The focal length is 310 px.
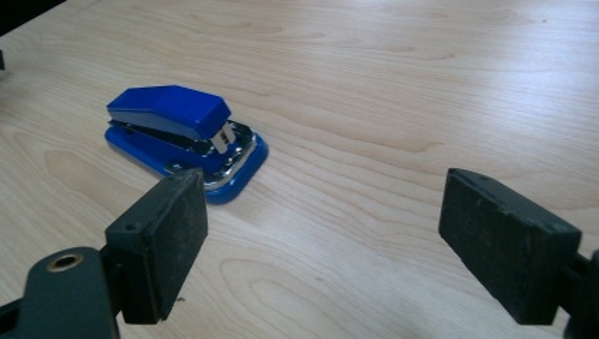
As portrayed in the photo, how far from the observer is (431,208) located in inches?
6.63

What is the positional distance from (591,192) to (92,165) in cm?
32.4

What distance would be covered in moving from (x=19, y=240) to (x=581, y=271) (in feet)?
0.941

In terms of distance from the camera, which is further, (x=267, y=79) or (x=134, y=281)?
(x=267, y=79)

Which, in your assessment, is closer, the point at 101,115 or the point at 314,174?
the point at 314,174

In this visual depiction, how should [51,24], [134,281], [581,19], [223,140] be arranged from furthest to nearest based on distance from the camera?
[51,24] > [581,19] > [223,140] > [134,281]

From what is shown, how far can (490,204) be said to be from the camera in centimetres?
7.4

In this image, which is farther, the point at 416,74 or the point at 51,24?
the point at 51,24

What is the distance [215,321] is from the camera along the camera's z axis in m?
0.151

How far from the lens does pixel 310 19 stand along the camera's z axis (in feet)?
1.053

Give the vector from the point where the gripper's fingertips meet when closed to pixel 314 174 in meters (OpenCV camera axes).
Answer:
(0.001, -0.003, 0.084)

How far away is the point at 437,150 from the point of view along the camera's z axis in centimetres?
19.1

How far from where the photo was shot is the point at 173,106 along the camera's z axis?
0.576 feet

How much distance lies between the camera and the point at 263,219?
183 millimetres

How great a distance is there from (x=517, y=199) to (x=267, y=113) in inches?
7.50

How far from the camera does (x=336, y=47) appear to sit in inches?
11.01

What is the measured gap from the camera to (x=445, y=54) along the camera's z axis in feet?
0.810

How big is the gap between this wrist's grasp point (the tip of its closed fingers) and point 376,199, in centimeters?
7.5

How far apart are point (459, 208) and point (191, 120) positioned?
0.134 meters

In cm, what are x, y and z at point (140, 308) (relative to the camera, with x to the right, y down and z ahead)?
(-3.5, 3.1, 6.7)

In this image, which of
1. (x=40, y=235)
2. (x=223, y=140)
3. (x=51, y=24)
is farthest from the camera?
(x=51, y=24)

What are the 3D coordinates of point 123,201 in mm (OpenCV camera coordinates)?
(-121, 22, 211)

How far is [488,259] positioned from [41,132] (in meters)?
0.354

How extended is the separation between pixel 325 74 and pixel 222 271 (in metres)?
0.176

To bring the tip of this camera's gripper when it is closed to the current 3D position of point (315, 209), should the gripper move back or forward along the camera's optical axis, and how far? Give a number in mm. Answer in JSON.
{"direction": "forward", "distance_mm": 68}

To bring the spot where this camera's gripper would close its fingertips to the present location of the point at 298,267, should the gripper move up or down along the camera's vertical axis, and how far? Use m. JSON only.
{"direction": "down", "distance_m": 0.045}

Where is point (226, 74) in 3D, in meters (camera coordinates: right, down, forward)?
(-0.067, -0.088, 0.284)
